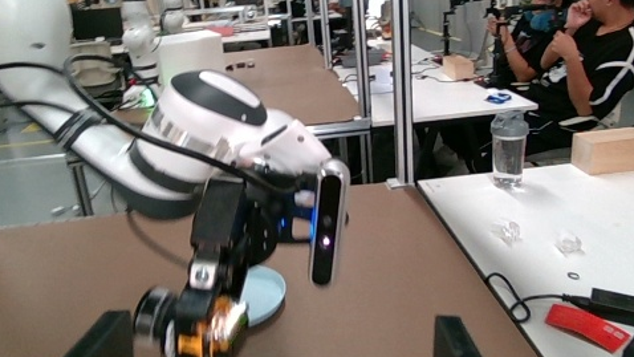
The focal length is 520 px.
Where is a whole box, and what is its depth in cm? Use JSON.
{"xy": [617, 149], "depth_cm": 135.3}
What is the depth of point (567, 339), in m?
0.800
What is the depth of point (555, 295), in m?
0.902
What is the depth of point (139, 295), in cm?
101.2
